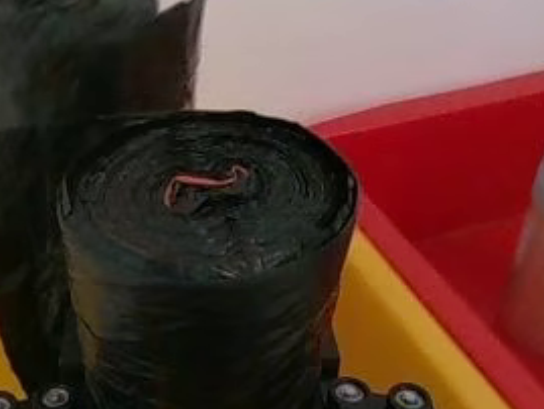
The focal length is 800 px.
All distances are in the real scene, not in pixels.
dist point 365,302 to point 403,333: 2.1 centimeters
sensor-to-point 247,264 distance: 11.0 centimeters
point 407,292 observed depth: 24.2 centimeters
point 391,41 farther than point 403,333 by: 10.6 centimeters
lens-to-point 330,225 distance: 11.7 centimeters
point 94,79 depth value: 17.1 centimeters
